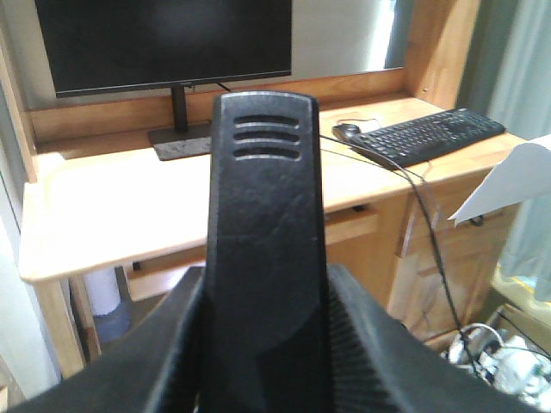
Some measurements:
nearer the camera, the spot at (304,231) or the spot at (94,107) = spot at (304,231)
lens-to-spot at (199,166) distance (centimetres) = 94.1
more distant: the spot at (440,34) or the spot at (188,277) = spot at (440,34)
